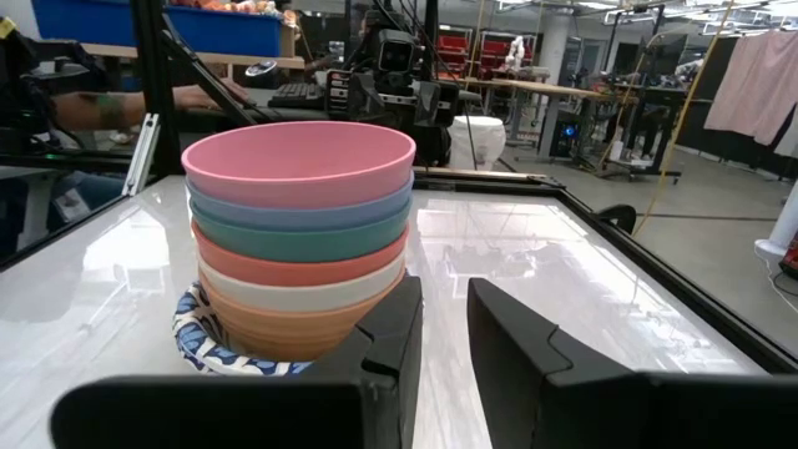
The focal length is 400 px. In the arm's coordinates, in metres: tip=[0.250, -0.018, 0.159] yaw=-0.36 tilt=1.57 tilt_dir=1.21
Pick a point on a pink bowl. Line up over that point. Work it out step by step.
Pink bowl: at (301, 164)
Where the gripper would land: below the picture
Error right in the picture ≈ -0.098 m
Error up in the picture ≈ 0.237 m
Picture right, in the arm's axes = (cos(yaw), sin(yaw)) = (cos(-0.36), sin(-0.36)) = (0.936, -0.352)
Picture up, in the arm's axes = (-sin(yaw), cos(yaw)) = (0.352, 0.936)
Move = error right * picture right + error up * picture up = -0.098 * (0.936, -0.352) + 0.237 * (0.352, 0.936) = (-0.008, 0.256) m
Target = tip + move = (0.250, -0.018) + (-0.008, 0.256) = (0.242, 0.238) m
Distance to move = sqrt((-0.008)^2 + 0.256^2) = 0.256 m
Already lined up (within 0.02 m)? 0.256 >= 0.02, so no
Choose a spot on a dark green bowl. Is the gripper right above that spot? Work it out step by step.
Dark green bowl: at (342, 243)
Where the gripper would land: below the picture
Error right in the picture ≈ -0.044 m
Error up in the picture ≈ 0.118 m
Picture right, in the arm's axes = (cos(yaw), sin(yaw)) = (cos(-0.36), sin(-0.36)) = (0.936, -0.352)
Picture up, in the arm's axes = (-sin(yaw), cos(yaw)) = (0.352, 0.936)
Move = error right * picture right + error up * picture up = -0.044 * (0.936, -0.352) + 0.118 * (0.352, 0.936) = (0.000, 0.126) m
Target = tip + move = (0.250, -0.018) + (0.000, 0.126) = (0.250, 0.108) m
Distance to move = sqrt(0.000^2 + 0.126^2) = 0.126 m
Lined up (within 0.02 m)? 0.126 >= 0.02, so no
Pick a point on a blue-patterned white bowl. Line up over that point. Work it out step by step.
Blue-patterned white bowl: at (212, 353)
Where the gripper would land: below the picture
Error right in the picture ≈ -0.120 m
Error up in the picture ≈ 0.104 m
Picture right, in the arm's axes = (cos(yaw), sin(yaw)) = (cos(-0.36), sin(-0.36)) = (0.936, -0.352)
Picture up, in the arm's axes = (-sin(yaw), cos(yaw)) = (0.352, 0.936)
Move = error right * picture right + error up * picture up = -0.120 * (0.936, -0.352) + 0.104 * (0.352, 0.936) = (-0.076, 0.140) m
Target = tip + move = (0.250, -0.018) + (-0.076, 0.140) = (0.174, 0.122) m
Distance to move = sqrt((-0.076)^2 + 0.140^2) = 0.159 m
Already lined up (within 0.02 m)? 0.159 >= 0.02, so no
